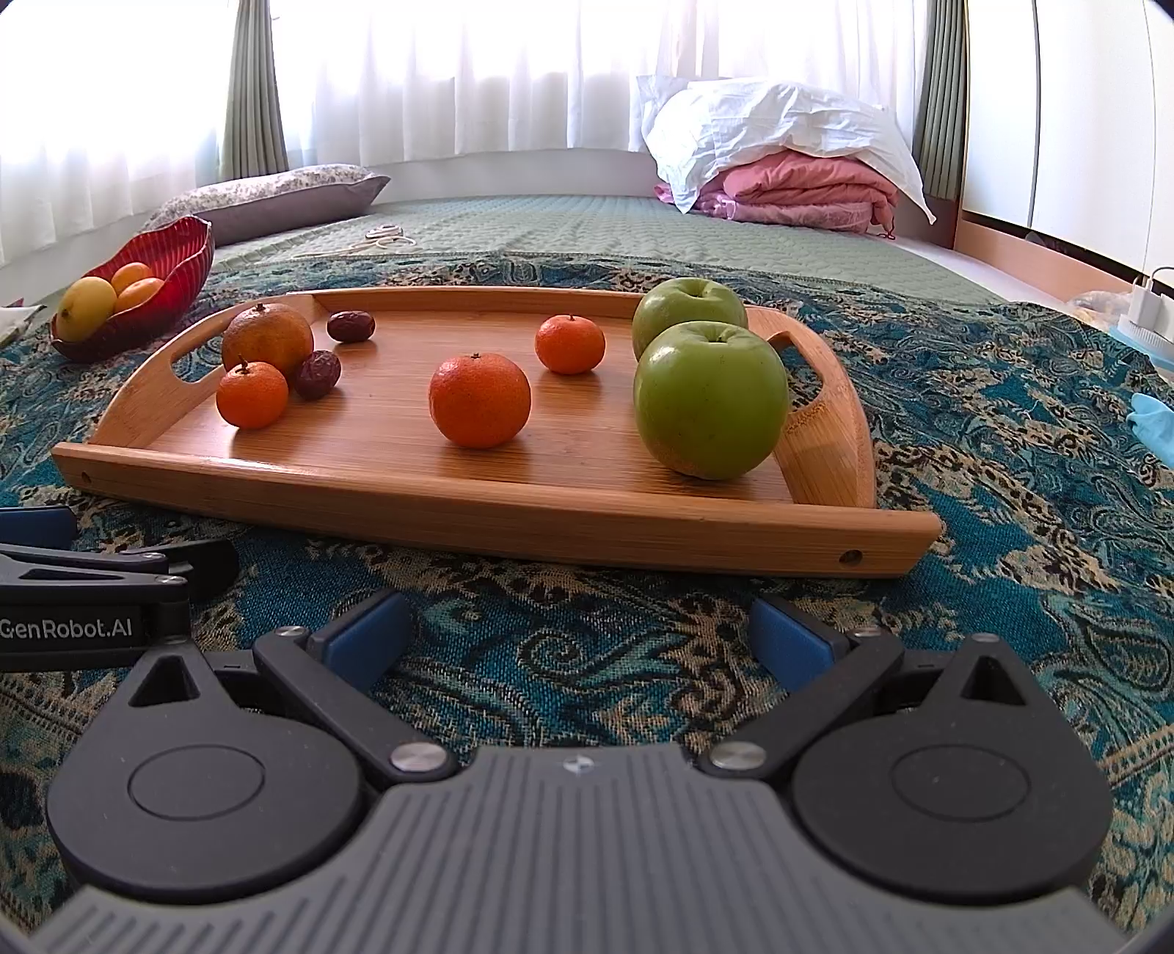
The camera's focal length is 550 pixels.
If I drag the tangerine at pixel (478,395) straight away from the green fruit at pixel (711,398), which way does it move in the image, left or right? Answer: left
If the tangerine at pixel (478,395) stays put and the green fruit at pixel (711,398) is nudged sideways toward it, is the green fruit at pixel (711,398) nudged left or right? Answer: left
